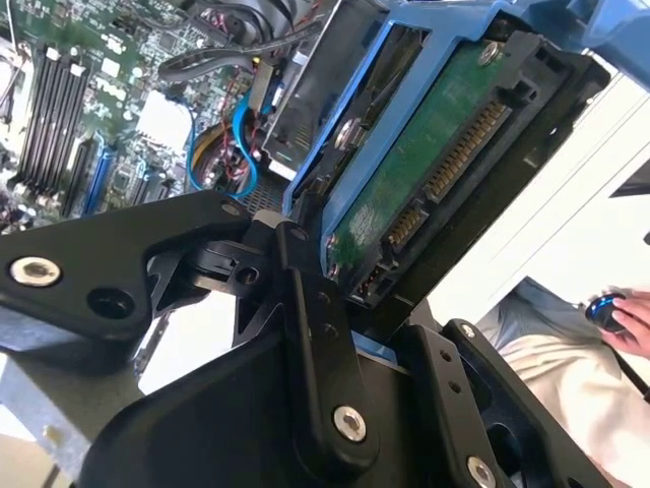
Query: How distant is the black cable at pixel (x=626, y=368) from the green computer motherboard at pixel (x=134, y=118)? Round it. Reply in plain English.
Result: Going straight from the green computer motherboard at pixel (x=134, y=118) to the black cable at pixel (x=626, y=368) covers 1.04 m.
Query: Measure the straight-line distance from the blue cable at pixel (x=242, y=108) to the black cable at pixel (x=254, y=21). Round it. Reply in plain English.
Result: Going straight from the blue cable at pixel (x=242, y=108) to the black cable at pixel (x=254, y=21) covers 0.11 m.
